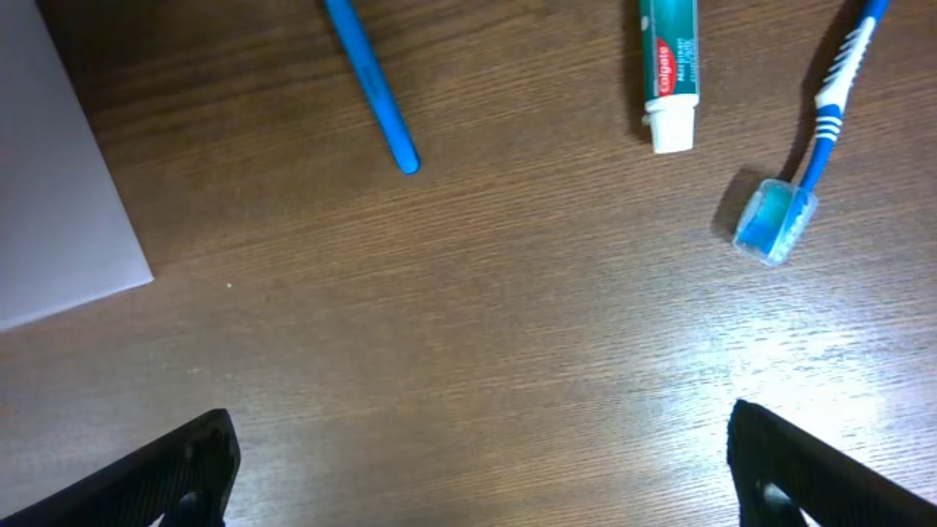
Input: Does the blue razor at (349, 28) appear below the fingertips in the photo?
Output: No.
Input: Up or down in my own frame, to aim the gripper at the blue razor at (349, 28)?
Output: In the end effector's frame, the vertical direction toward the blue razor at (349, 28) is up.
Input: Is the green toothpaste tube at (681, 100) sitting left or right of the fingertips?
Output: Right, that's it.
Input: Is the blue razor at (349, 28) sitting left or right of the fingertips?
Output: Left, that's it.
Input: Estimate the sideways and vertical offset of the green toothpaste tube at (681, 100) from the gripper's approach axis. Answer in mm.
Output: It's 93 millimeters to the right and 50 millimeters up.
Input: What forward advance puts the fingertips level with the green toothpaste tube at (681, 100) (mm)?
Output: Close to 144 millimeters.
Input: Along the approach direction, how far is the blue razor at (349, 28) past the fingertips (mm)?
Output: That'd be 171 millimeters.
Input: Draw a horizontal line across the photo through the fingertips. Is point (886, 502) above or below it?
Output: Point (886, 502) appears below the fingertips in the photo.
